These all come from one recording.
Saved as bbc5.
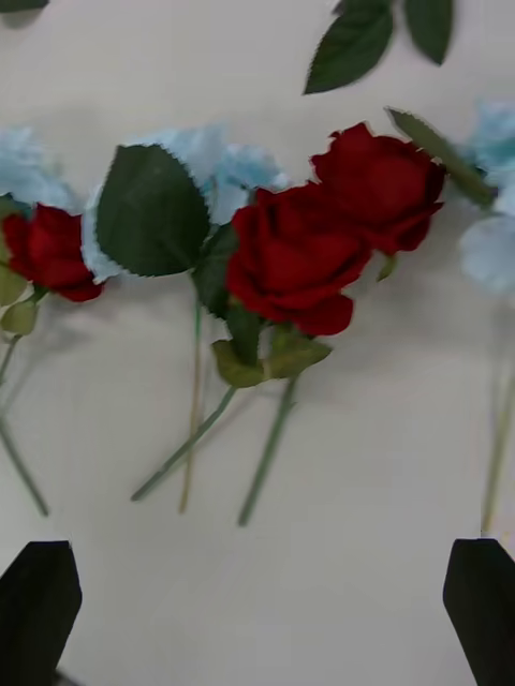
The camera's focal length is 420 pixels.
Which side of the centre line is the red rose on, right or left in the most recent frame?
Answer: Left
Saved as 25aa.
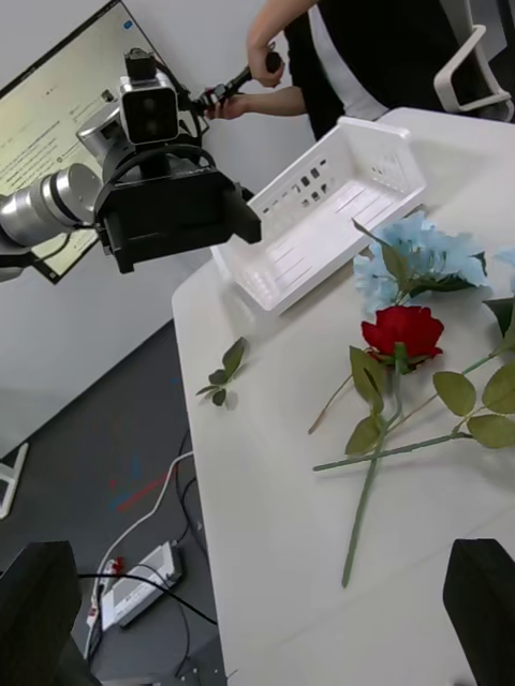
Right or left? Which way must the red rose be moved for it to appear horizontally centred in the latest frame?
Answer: Left
